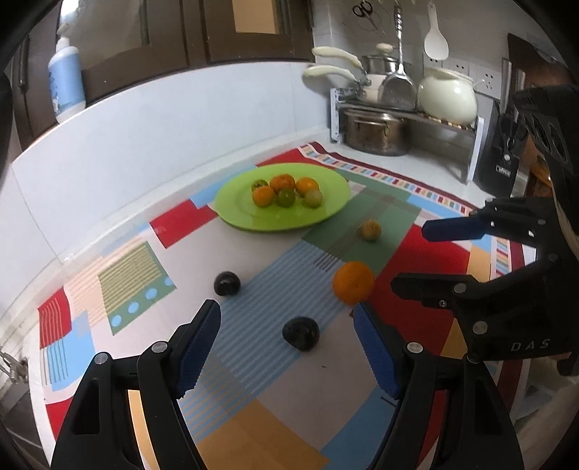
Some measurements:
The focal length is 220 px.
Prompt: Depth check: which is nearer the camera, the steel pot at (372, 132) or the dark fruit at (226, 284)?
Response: dark fruit

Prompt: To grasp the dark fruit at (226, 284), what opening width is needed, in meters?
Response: 0.028

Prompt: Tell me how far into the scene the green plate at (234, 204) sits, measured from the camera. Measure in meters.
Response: 0.345

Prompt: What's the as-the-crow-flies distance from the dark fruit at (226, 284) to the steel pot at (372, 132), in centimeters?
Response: 49.1

